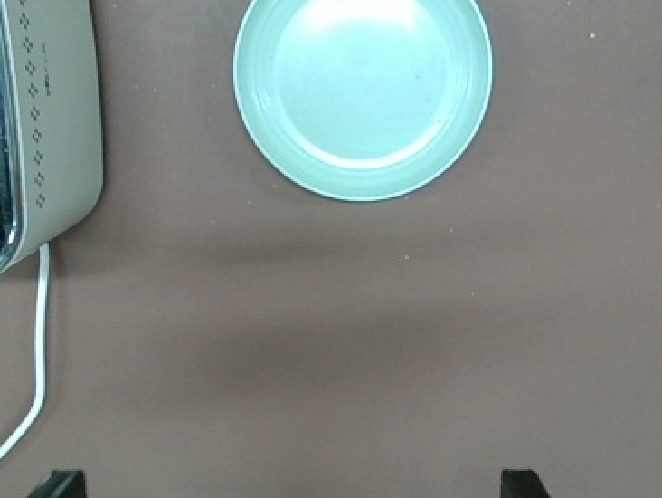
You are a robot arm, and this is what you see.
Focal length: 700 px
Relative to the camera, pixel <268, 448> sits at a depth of 64cm.
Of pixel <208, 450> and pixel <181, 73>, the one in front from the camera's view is pixel <181, 73>.
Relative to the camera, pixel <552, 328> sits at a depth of 62cm.
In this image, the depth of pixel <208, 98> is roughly 56cm.
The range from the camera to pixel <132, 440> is 64cm.
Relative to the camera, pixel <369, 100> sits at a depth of 56cm.
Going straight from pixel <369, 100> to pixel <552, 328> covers 26cm.
